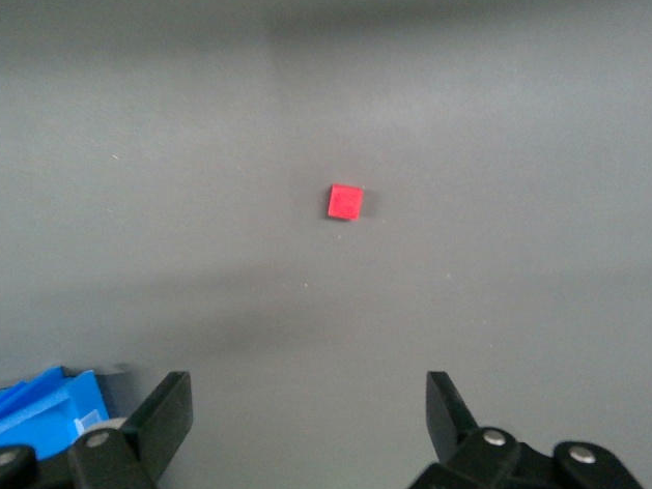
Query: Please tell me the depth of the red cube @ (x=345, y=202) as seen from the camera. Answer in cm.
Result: 48.3
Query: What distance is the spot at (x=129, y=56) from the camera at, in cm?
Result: 47.1
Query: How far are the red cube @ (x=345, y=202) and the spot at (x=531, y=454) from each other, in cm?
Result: 39.4
